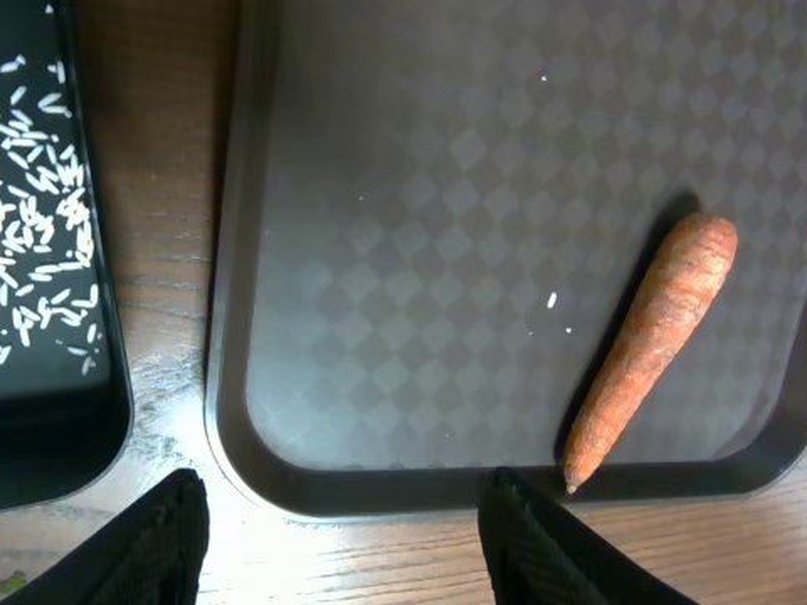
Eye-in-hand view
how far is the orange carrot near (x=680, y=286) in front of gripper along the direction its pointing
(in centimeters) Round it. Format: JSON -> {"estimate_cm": 13}
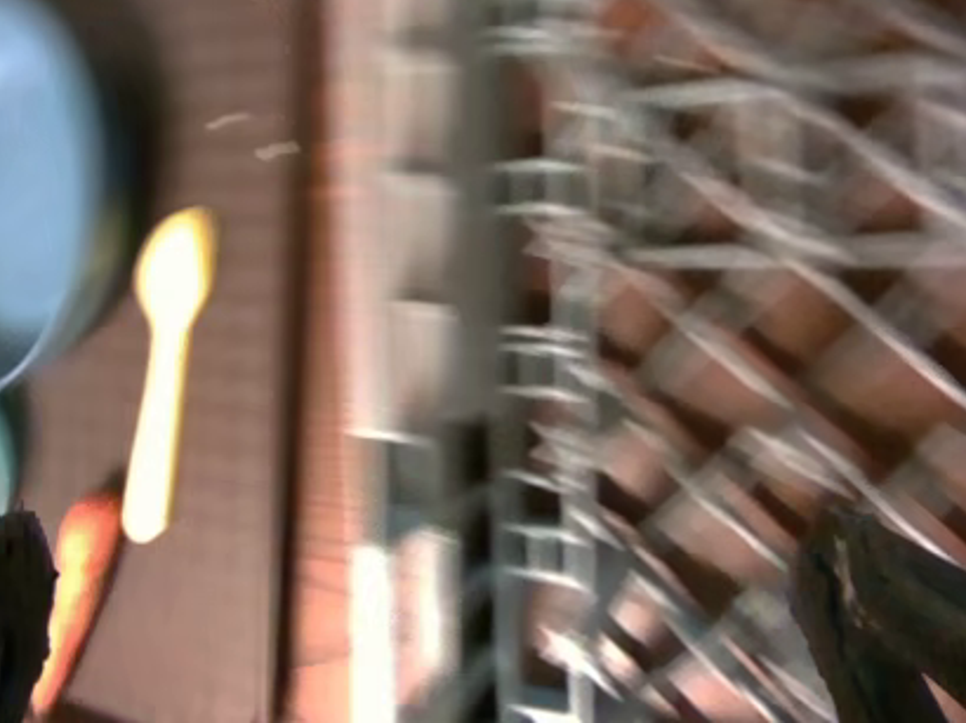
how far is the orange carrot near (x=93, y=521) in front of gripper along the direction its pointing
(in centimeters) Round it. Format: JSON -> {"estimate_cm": 21}
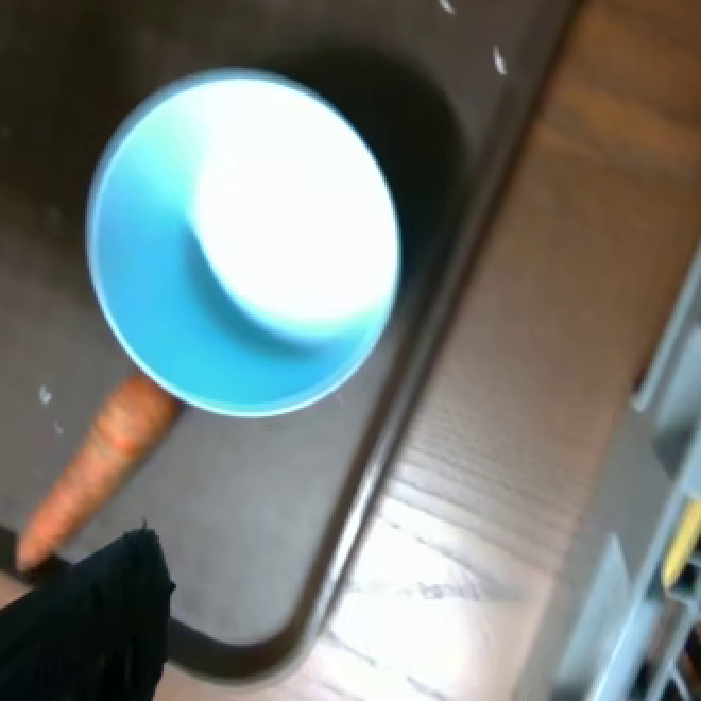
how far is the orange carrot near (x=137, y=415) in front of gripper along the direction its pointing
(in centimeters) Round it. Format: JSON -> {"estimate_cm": 17}
